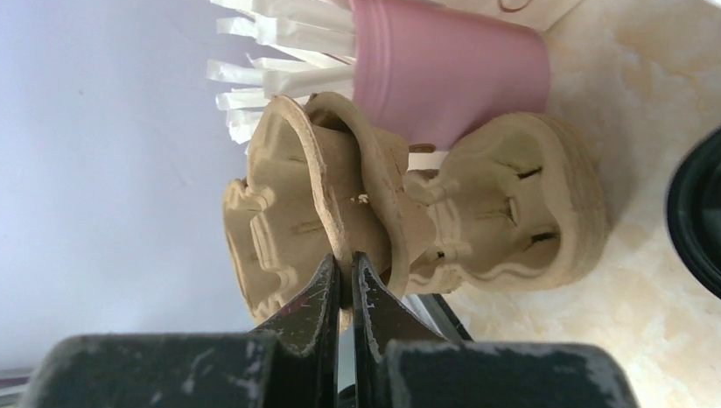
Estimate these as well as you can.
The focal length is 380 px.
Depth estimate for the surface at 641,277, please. about 22.2 cm
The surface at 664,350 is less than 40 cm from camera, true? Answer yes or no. yes
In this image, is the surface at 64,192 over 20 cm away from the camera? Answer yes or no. yes
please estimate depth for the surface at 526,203 about 23.8 cm
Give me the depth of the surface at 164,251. about 48.7 cm
